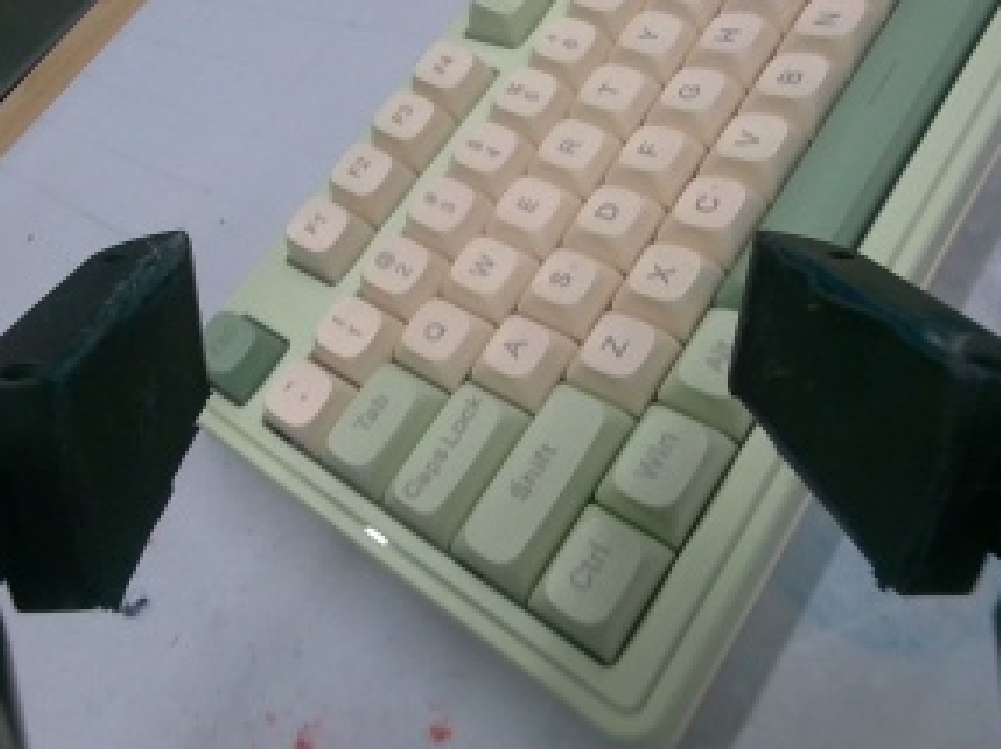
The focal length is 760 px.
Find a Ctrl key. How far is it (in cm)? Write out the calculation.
Pixel: (607, 568)
Endpoints: (568, 635), (631, 530)
Apparent span = √((631 - 568)² + (635 - 530)²) = 122 px
True span ≈ 2.1 cm
Depth = focal length × true span / apparent span = 760 × 2.1 / 122 = 13.1 cm
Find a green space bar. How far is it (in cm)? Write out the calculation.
Pixel: (841, 183)
Endpoints: (868, 50), (943, 96)
Apparent span = √((943 - 868)² + (96 - 50)²) = 88 px
True span ≈ 1.8 cm
Depth = focal length × true span / apparent span = 760 × 1.8 / 88 = 15.5 cm
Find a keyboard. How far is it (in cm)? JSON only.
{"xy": [712, 75], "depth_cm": 17.7}
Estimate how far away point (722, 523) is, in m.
0.136
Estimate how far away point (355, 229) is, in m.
0.193
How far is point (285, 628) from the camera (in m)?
0.183
